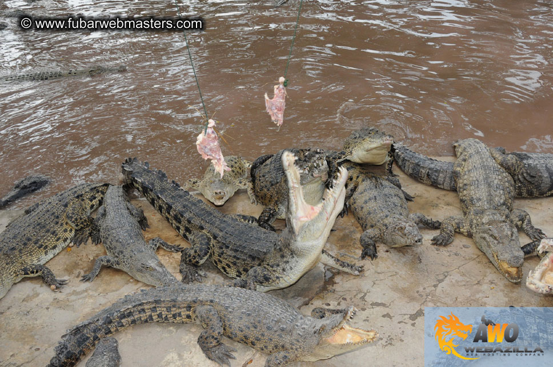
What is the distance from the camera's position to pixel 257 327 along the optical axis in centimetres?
334

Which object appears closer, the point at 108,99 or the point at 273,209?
the point at 273,209

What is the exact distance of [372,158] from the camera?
5477mm

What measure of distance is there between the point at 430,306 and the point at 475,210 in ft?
5.11

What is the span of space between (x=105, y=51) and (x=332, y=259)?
9037mm

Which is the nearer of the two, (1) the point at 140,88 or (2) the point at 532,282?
(2) the point at 532,282

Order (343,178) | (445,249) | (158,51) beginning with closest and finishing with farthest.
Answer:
(343,178)
(445,249)
(158,51)

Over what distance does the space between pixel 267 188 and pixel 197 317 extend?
212 cm

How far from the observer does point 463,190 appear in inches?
201

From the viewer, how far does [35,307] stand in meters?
3.98

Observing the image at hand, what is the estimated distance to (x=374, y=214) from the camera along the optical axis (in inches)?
189

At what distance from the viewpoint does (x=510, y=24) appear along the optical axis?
1059cm

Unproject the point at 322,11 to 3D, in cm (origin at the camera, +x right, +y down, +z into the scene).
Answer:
(130, -486, 1202)

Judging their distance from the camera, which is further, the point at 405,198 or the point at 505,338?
the point at 405,198

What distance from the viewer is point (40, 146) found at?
6977mm

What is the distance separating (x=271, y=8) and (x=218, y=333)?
36.5 ft

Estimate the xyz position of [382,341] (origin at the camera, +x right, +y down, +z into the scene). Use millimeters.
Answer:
(852, 1268, 3422)

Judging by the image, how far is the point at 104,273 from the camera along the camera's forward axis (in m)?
4.42

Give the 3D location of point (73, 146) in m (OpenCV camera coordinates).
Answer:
(-3.31, -0.61, 6.94)

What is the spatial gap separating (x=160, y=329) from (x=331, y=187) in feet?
6.20

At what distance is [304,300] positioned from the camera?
3887 millimetres

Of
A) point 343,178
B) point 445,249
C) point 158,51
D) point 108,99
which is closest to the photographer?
point 343,178

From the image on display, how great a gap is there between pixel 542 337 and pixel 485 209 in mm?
1693
